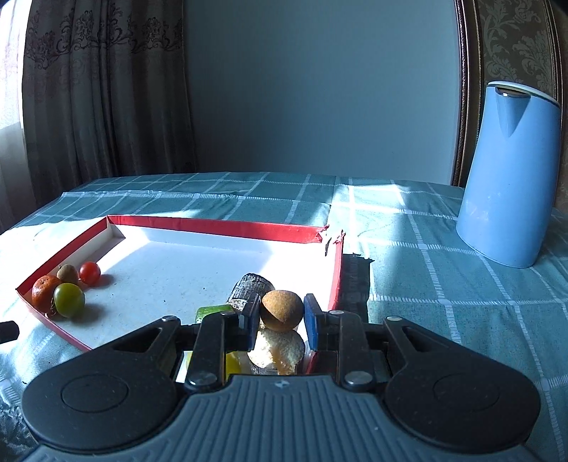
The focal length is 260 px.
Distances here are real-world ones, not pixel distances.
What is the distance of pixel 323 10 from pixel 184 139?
917 mm

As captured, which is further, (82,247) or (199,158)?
(199,158)

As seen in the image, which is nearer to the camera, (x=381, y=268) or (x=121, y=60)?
(x=381, y=268)

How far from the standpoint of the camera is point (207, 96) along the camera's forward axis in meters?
1.14

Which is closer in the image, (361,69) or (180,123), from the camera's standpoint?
(361,69)

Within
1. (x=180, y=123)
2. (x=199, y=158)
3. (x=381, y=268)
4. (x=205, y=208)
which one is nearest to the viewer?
(x=381, y=268)

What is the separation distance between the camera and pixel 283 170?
1.15 metres

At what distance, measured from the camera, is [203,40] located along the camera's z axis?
1.00 meters

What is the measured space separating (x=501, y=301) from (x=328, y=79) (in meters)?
0.96

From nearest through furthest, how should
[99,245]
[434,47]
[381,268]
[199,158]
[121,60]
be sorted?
[381,268]
[99,245]
[434,47]
[121,60]
[199,158]

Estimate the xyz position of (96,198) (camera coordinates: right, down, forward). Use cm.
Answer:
(-42.5, -8.8, 50.4)

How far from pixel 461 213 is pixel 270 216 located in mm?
285

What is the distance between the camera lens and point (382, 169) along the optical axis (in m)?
0.95

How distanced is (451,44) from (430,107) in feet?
0.89

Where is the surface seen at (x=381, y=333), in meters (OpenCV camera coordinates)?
(0.035, 0.033, 0.083)

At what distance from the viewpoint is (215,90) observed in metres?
1.11

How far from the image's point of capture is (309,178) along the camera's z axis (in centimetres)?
54.4

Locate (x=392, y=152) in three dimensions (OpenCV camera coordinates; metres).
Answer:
(0.422, -0.318, 0.904)

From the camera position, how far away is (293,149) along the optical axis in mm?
1087

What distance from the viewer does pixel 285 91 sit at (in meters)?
0.98

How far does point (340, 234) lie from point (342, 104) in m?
0.84

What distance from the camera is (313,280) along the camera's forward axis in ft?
0.81

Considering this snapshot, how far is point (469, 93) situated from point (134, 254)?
0.93m
